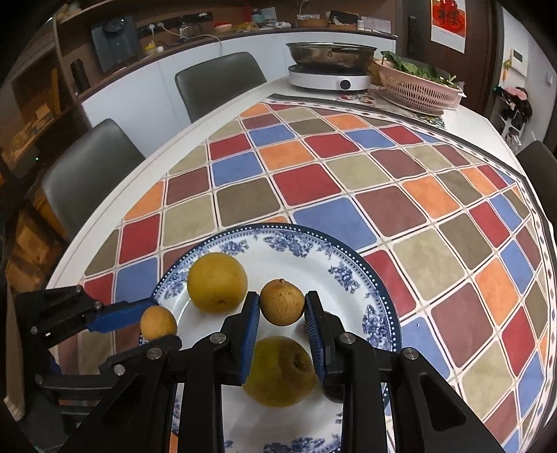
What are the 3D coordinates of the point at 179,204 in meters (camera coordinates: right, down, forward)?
(-0.138, -0.047, 0.262)

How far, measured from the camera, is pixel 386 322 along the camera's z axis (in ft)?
0.46

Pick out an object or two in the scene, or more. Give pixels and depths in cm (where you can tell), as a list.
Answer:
- steel pan (332,55)
- blue-and-white plate (352,264): 17.3 cm
- yellow pear (217,281): 14.4 cm
- greenish pear (280,370): 10.3 cm
- small brown fruit (158,322): 11.5 cm

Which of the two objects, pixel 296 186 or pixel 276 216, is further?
pixel 296 186

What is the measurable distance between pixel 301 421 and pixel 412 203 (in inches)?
9.86

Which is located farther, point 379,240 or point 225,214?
point 225,214

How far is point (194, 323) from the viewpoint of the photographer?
0.17 metres

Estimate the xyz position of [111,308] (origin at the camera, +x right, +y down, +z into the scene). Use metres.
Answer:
(-0.118, 0.048, 0.109)

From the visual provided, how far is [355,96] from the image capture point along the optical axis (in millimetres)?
461

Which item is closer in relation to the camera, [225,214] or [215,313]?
[215,313]

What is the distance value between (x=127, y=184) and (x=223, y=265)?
13.06 inches

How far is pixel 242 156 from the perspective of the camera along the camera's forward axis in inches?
12.14

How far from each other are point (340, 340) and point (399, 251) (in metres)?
0.15

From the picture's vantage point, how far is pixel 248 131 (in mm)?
361

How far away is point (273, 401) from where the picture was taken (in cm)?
9.9

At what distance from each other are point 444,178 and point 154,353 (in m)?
0.37

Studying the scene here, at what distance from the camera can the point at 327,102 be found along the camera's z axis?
1.405 feet

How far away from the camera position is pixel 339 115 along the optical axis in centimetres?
37.7
